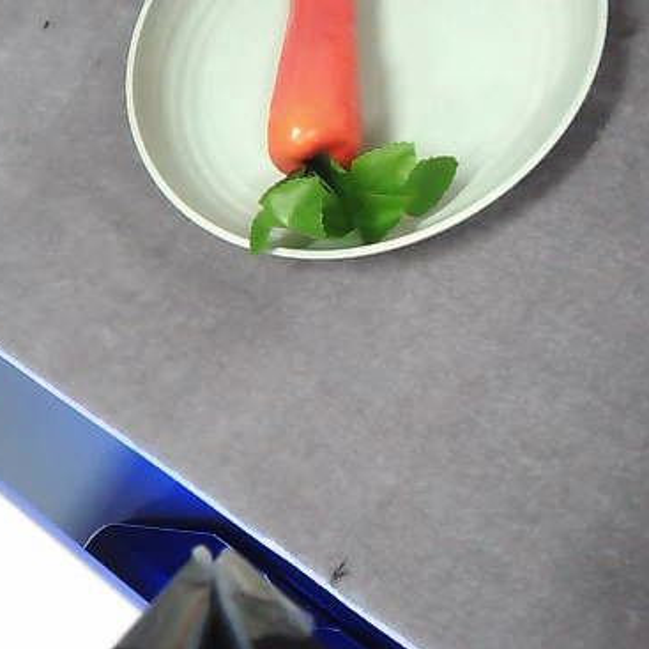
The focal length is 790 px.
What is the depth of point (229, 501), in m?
0.330
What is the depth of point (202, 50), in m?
0.384
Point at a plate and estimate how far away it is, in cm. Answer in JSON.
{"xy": [481, 83], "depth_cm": 33.6}
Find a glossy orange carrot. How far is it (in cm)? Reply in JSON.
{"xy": [313, 114], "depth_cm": 31.4}
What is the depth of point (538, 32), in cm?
32.9
